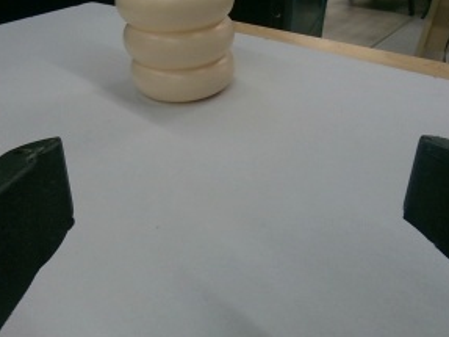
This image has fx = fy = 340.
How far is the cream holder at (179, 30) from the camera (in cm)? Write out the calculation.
Actual size ≈ 9.6 cm
Edges: (124, 35), (233, 35)
Size in the image = 233 − 124 = 109 px
Depth = focal length × actual size ÷ size in the image = 340 × 9.6 ÷ 109 = 29.9 cm
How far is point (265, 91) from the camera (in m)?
0.326
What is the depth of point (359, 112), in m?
0.289
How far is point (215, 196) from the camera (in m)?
0.215
